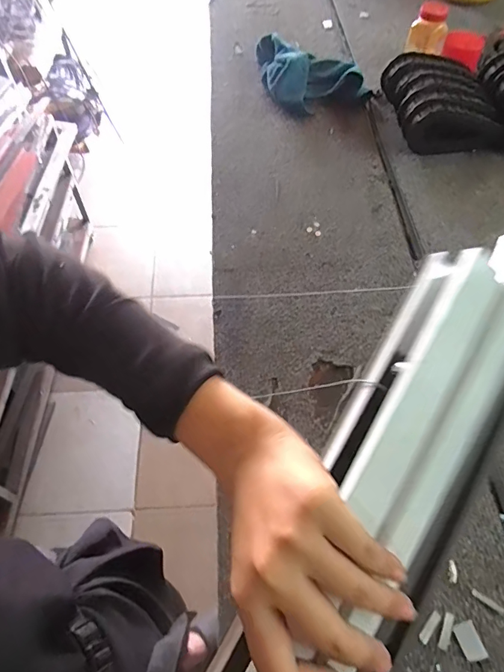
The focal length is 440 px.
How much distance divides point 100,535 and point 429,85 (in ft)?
2.41

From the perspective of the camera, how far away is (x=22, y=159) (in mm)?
1346

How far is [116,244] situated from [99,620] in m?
1.78

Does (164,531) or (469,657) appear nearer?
(469,657)

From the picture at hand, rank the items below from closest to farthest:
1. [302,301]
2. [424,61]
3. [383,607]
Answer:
[383,607]
[302,301]
[424,61]

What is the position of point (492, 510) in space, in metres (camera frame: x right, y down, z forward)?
(0.217, 0.157, 0.397)

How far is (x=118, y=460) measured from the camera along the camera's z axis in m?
1.37

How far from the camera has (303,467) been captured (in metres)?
0.23

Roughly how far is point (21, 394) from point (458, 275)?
56.17 inches

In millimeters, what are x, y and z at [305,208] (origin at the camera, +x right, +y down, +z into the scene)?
(72, -173, 598)

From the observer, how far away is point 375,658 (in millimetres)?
219

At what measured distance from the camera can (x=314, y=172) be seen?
0.64m

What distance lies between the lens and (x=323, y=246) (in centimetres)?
56.4

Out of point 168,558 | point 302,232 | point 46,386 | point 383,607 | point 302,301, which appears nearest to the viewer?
point 383,607

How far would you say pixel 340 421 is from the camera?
25.6 centimetres

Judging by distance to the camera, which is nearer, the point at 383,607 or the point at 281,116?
the point at 383,607

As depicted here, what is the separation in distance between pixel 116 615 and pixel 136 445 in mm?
1038

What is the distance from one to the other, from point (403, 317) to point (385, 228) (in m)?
0.36

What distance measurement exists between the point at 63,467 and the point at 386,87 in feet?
4.31

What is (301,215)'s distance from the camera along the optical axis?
592 millimetres

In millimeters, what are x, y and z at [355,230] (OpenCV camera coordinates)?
(136, -139, 579)

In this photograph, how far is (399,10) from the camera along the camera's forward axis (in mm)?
878
